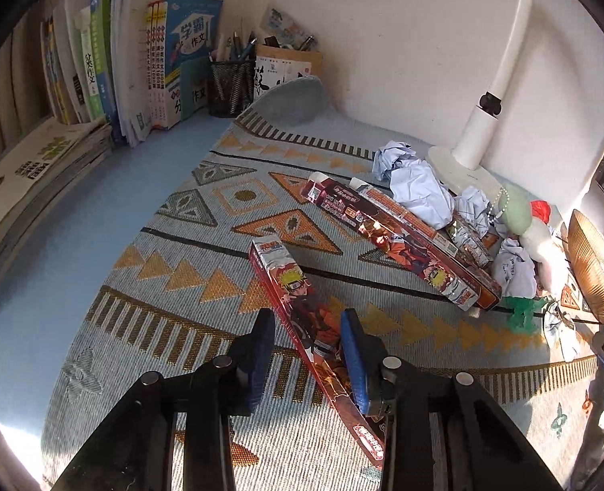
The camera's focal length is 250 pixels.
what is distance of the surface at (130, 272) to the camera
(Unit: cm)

about 14.5 cm

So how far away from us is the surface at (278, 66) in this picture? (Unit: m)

about 0.256 m

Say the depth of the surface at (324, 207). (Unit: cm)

about 20.9 cm

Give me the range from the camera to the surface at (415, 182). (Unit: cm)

about 19.0 cm

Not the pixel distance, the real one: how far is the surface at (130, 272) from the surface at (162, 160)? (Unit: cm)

about 15.8 cm

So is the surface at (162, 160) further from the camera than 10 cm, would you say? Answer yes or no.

yes

